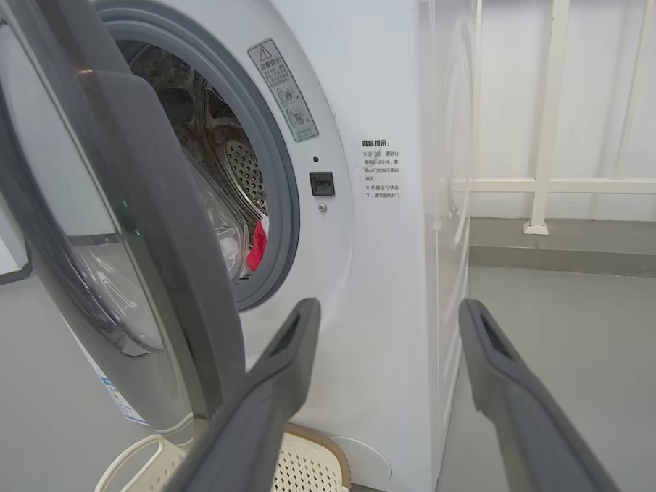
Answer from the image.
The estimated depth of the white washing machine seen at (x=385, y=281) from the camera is 33.6 centimetres.
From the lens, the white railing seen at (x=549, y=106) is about 100.1 centimetres away.
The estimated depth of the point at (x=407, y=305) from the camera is 33.7 centimetres.
